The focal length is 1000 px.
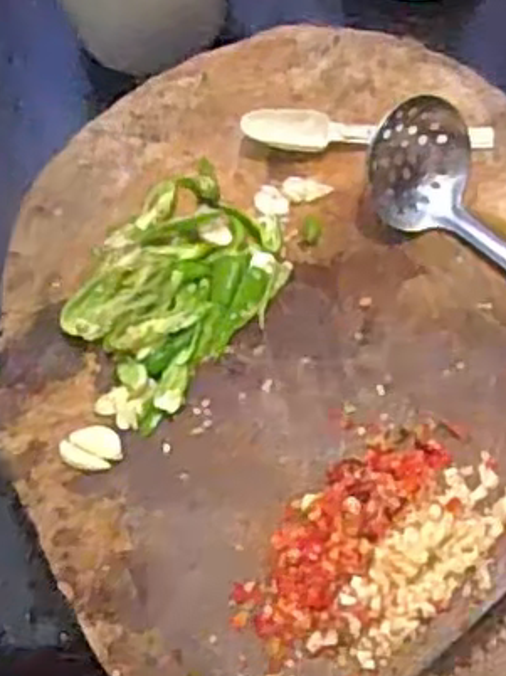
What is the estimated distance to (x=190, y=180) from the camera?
55.6 centimetres

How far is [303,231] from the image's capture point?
21.59 inches

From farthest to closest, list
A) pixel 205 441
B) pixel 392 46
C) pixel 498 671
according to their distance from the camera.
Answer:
pixel 392 46 > pixel 205 441 > pixel 498 671

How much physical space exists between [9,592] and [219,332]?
0.641ft

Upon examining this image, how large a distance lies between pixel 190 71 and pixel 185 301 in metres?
0.150

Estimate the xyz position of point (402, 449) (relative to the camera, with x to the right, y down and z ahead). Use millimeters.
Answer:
(75, 56, 497)

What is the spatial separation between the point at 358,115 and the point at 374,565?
0.260 metres

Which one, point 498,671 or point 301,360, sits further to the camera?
point 301,360

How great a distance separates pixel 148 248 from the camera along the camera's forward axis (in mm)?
536

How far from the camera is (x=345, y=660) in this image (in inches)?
18.60

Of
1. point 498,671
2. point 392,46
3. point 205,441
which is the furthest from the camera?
point 392,46

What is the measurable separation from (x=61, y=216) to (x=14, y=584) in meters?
0.211

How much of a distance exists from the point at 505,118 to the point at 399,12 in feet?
0.632

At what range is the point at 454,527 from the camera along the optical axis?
485mm

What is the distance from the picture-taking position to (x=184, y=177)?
55.9 cm

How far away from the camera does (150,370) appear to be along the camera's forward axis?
1.717 ft

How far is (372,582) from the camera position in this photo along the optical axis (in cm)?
47.9

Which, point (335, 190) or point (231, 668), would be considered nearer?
point (231, 668)

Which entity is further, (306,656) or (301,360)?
(301,360)

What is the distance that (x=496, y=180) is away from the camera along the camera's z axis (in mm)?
550

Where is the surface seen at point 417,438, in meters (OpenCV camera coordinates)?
(0.084, 0.051, 0.502)

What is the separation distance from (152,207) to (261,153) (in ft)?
0.238

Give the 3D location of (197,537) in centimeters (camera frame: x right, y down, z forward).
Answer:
(-2.8, 10.0, 50.1)
